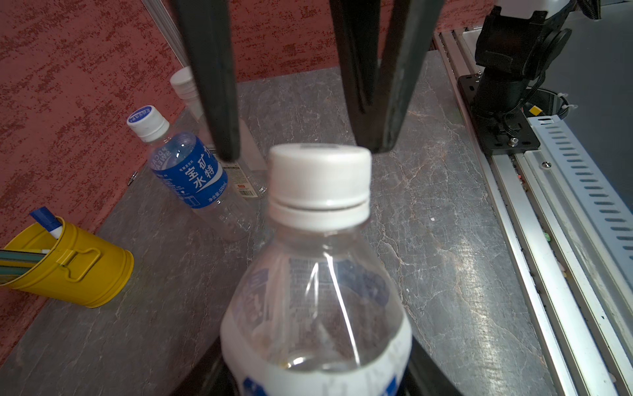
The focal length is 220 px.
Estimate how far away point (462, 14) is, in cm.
55.2
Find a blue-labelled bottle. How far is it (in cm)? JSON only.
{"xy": [181, 161], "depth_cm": 24.4}
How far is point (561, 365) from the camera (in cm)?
20.9
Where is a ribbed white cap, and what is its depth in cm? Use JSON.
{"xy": [319, 175], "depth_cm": 5.1}
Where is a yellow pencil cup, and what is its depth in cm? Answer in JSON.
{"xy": [82, 274], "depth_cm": 31.1}
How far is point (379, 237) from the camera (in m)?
0.316
